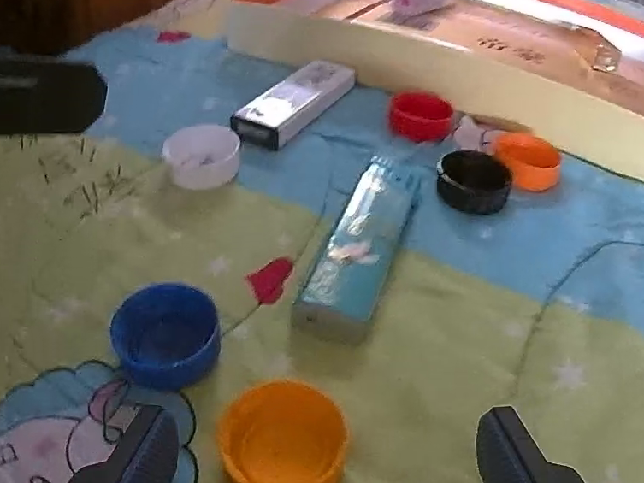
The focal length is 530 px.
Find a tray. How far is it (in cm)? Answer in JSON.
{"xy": [479, 75], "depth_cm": 23.3}
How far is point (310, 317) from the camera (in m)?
0.151
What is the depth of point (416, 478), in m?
0.123
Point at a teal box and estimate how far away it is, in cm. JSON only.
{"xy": [359, 250], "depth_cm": 16.4}
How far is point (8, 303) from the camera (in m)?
0.152
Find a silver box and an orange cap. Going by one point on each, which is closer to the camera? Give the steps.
Silver box: at (295, 103), depth ≈ 23.0 cm
Orange cap: at (282, 438), depth ≈ 12.3 cm
Compare the depths: 12.3 < 23.0
Closer: orange cap
